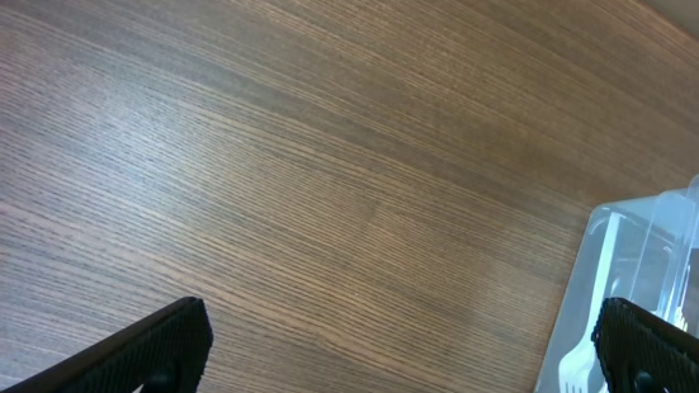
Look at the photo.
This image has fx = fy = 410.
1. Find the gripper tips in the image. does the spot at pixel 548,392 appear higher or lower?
Lower.
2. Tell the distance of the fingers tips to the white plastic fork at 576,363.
Approximately 10.8 in.
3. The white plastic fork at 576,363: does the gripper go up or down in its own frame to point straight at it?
Down.
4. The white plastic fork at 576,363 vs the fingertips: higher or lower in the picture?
Lower.
